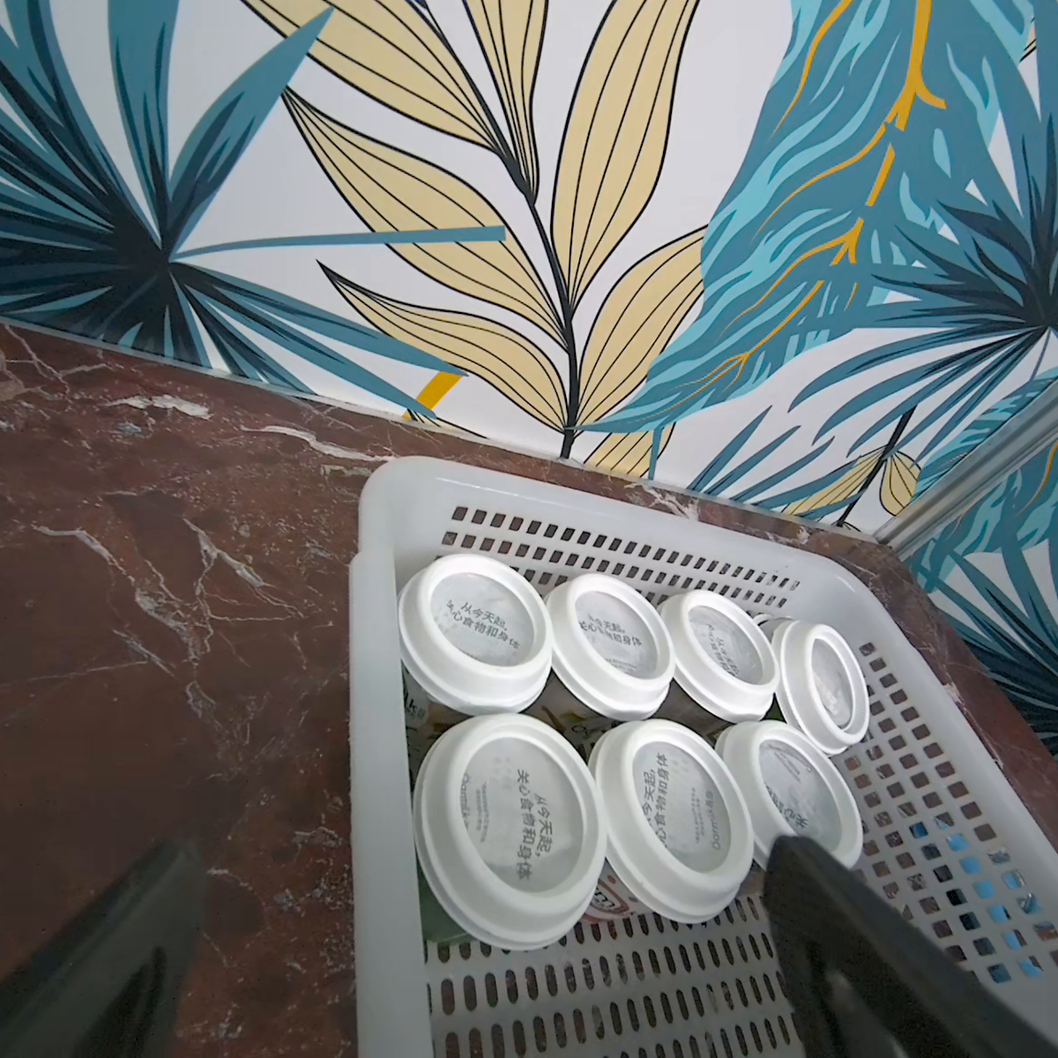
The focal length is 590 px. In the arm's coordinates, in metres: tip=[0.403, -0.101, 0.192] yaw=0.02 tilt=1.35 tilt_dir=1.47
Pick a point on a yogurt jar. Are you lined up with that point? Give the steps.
Yogurt jar: pixel (510, 824)
Going straight down, the gripper lands at: (344, 981)
Error right in the picture ≈ 0.059 m
Error up in the picture ≈ 0.055 m
Picture right, in the arm's axes = (cos(yaw), sin(yaw)) = (cos(0.02), sin(0.02)) = (1.000, 0.020)
Picture up, in the arm's axes = (-sin(yaw), cos(yaw)) = (-0.020, 1.000)
Move = error right × picture right + error up × picture up = 0.059 × (1.000, 0.020) + 0.055 × (-0.020, 1.000) = (0.058, 0.056) m
Target = tip + move = (0.403, -0.101) + (0.058, 0.056) = (0.461, -0.045) m
Length of the move = √(0.058² + 0.056²) = 0.081 m
Lined up (within 0.02 m)? 0.081 ≥ 0.02, so no
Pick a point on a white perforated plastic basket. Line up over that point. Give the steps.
White perforated plastic basket: pixel (644, 986)
Going straight down, the gripper lands at: (344, 981)
Error right in the picture ≈ 0.164 m
Error up in the picture ≈ 0.034 m
Picture right, in the arm's axes = (cos(yaw), sin(yaw)) = (cos(0.02), sin(0.02)) = (1.000, 0.020)
Picture up, in the arm's axes = (-sin(yaw), cos(yaw)) = (-0.020, 1.000)
Move = error right × picture right + error up × picture up = 0.164 × (1.000, 0.020) + 0.034 × (-0.020, 1.000) = (0.163, 0.037) m
Target = tip + move = (0.403, -0.101) + (0.163, 0.037) = (0.566, -0.064) m
Length of the move = √(0.163² + 0.037²) = 0.167 m
Lined up to begin with (within 0.02 m)? 0.167 ≥ 0.02, so no
